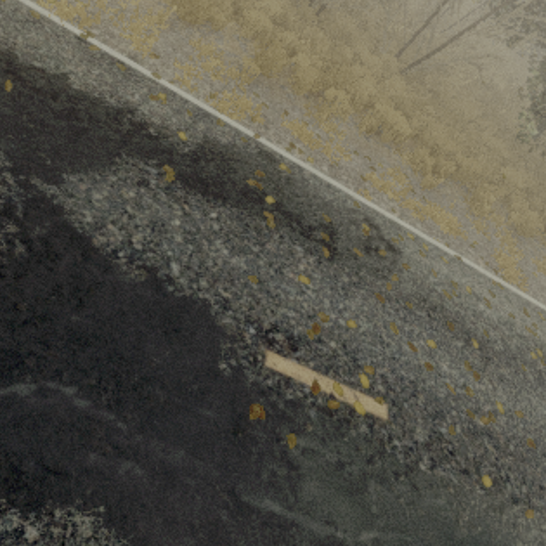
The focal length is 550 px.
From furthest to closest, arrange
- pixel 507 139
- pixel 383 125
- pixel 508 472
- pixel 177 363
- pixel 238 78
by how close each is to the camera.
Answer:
pixel 507 139
pixel 383 125
pixel 238 78
pixel 508 472
pixel 177 363

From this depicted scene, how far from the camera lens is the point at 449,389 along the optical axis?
273 inches

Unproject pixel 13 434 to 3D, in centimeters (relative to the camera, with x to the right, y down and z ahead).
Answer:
(-171, 101, 403)

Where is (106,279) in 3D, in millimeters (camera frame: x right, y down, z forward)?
(-1452, 12, 5043)

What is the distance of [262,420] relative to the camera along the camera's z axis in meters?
5.21

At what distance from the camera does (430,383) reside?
6821 millimetres

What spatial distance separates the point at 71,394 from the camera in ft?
14.4

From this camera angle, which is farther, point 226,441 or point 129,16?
point 129,16

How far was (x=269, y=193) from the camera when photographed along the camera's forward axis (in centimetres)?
723

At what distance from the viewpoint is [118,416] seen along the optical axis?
4494mm

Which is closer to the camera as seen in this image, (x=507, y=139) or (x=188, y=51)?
(x=188, y=51)

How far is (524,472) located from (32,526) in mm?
5382

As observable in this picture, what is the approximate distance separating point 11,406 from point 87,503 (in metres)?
0.83

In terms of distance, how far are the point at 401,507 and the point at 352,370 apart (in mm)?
1309

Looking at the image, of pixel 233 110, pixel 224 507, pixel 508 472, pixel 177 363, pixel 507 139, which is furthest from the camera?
pixel 507 139

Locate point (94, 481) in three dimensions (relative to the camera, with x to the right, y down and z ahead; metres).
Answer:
(-1.20, 1.35, 4.18)

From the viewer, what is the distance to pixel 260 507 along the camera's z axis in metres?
4.78

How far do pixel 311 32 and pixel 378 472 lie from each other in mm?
9511

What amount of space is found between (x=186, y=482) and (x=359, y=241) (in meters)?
4.24

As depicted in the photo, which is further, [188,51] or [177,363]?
[188,51]

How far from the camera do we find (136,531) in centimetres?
418

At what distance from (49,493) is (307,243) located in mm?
4004

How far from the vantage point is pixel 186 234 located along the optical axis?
5.90 m
